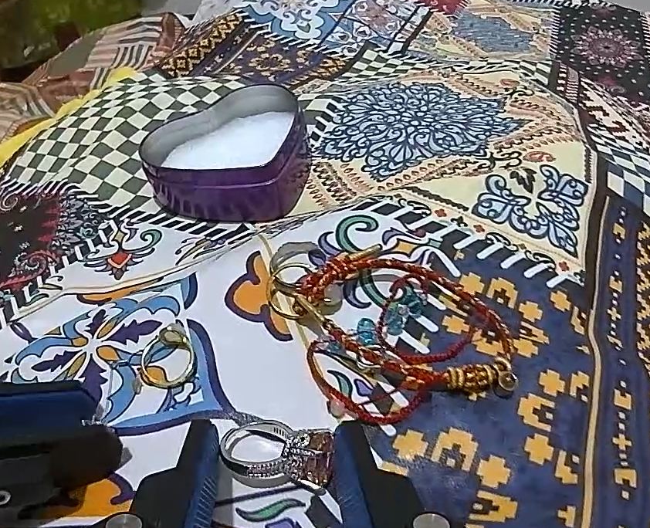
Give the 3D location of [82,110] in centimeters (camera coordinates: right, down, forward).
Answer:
(-20.2, -13.8, 35.6)

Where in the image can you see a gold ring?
(165, 359)

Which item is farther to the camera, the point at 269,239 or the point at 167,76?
the point at 167,76

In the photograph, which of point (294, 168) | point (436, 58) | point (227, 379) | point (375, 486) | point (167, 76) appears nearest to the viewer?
point (375, 486)

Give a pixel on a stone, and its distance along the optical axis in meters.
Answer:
(281, 451), 0.120 meters

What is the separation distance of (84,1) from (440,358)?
1664 mm

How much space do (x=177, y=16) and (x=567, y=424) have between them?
103.1 cm

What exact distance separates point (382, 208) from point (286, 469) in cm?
11.5

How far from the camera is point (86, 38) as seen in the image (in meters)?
0.99

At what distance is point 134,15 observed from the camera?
60.04 inches

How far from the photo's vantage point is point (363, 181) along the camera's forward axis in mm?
259

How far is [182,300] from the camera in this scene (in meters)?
0.17

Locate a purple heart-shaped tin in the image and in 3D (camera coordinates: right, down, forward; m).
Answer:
(228, 157), at (-0.052, -0.060, 0.255)

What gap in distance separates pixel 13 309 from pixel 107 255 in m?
0.06

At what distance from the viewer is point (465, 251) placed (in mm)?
181

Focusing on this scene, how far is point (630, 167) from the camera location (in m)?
0.24

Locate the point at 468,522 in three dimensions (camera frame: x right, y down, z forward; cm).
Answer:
(3.6, 6.1, 9.9)

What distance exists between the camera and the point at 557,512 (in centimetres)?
9.7

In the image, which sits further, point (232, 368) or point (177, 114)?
point (177, 114)

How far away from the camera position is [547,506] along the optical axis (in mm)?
99
